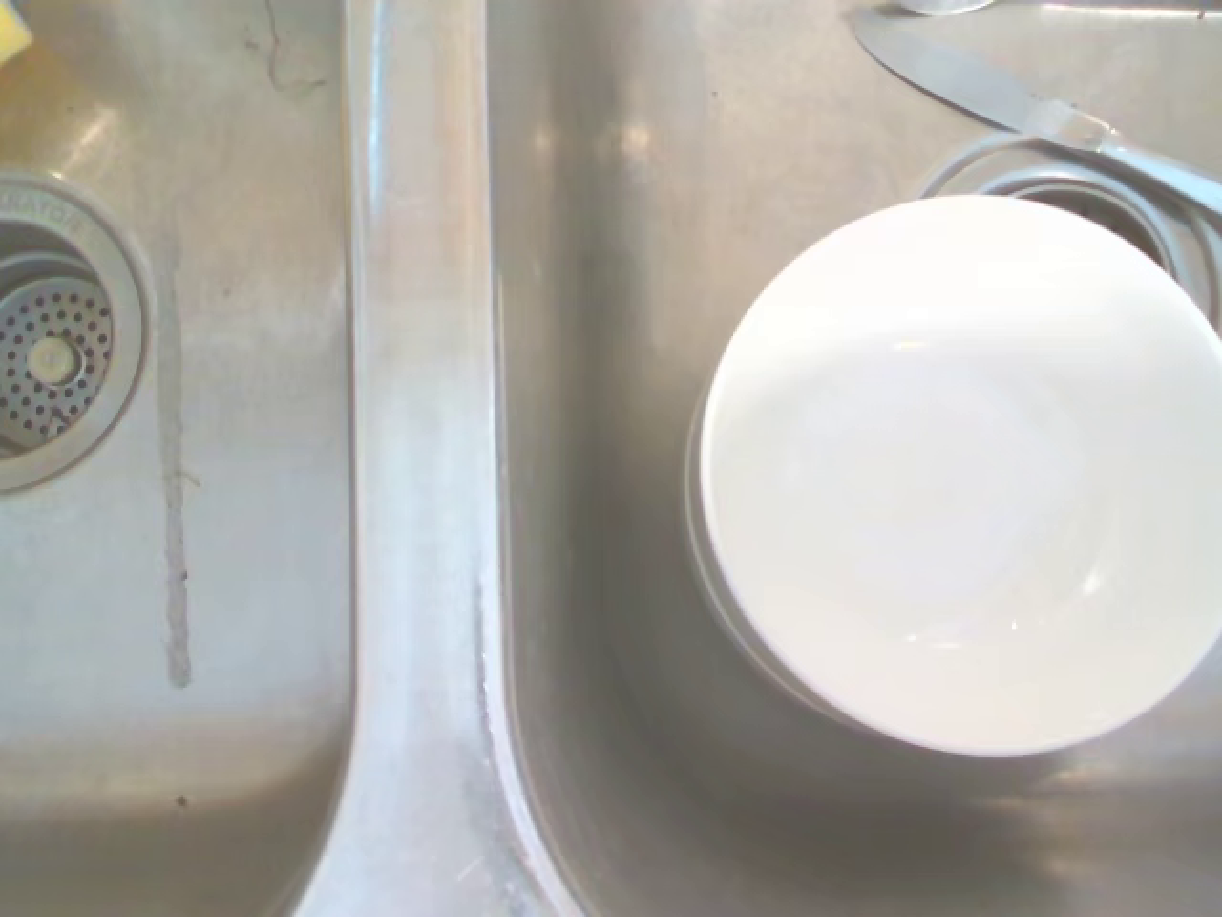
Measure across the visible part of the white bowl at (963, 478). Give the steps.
Actual span ~ 15.7 cm
Opposite edges: (958, 195), (958, 753)
Span in pixels = 753 - 195 = 558 px
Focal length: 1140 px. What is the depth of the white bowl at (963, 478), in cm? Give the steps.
Depth = focal length * actual span / span in pixels = 1140 * 15.7 / 558 = 32.1 cm
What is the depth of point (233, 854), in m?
0.406
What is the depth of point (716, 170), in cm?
41.9
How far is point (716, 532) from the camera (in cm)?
32.7
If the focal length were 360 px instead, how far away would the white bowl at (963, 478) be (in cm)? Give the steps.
Depth = focal length * actual span / span in pixels = 360 * 15.7 / 558 = 10.1 cm
